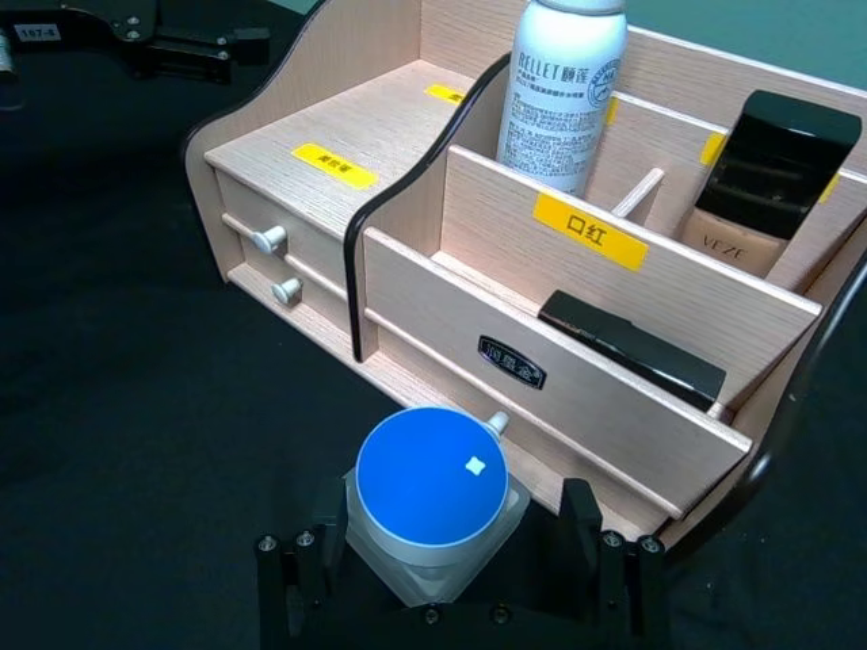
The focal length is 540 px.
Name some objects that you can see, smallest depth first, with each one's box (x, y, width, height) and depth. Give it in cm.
1. clear plastic block: [345, 470, 186, 137]; 18.4 cm
2. blue and white cup: [355, 408, 154, 159]; 18.5 cm
3. liquid foundation bottle: [680, 91, 182, 187]; 18.6 cm
4. wooden desktop organizer: [186, 0, 681, 544]; 25.0 cm

